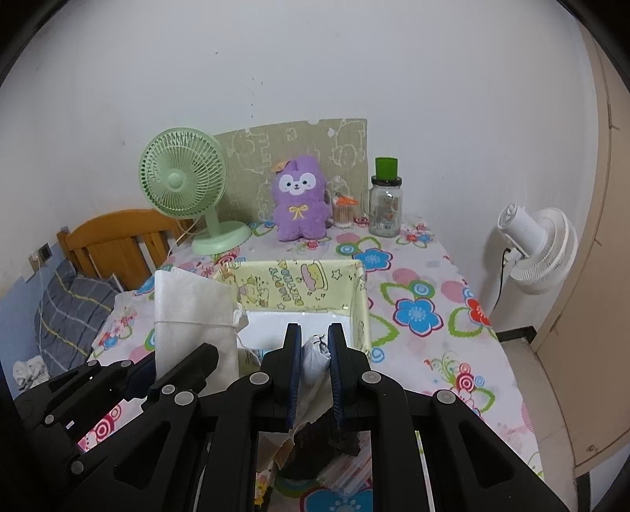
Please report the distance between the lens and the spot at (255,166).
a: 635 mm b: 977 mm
a
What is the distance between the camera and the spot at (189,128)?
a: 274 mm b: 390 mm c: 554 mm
b
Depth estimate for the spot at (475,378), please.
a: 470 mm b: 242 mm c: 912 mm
b
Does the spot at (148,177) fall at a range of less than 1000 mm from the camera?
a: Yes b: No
a
